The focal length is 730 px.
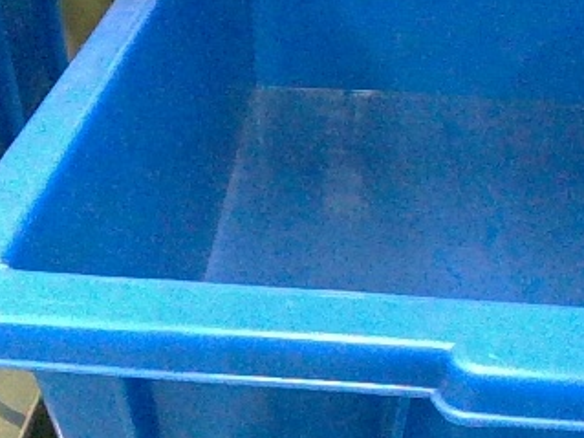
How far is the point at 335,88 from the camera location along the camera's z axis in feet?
2.036

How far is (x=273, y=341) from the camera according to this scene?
0.139 m

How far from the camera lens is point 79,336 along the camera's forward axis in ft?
0.467

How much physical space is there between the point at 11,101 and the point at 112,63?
23.9 centimetres

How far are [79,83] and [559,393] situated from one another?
175 mm

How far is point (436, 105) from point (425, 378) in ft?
1.612

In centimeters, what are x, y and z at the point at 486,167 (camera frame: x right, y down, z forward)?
(13.9, -3.6, 53.4)

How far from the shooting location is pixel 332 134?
56.9 cm

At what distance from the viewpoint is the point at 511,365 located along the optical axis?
0.435ft

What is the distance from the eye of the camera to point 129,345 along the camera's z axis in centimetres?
14.3

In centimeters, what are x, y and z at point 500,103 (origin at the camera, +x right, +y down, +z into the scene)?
(17.0, -9.2, 61.1)

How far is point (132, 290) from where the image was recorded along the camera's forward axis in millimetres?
148

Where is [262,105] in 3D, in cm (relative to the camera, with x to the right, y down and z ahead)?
(-2.4, -8.9, 60.2)

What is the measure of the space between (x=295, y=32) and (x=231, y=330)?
48.6 cm

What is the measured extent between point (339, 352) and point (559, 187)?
16.46 inches

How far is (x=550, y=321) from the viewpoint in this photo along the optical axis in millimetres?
142

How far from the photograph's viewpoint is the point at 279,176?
0.521 m

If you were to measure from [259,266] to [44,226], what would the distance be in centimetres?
26.6
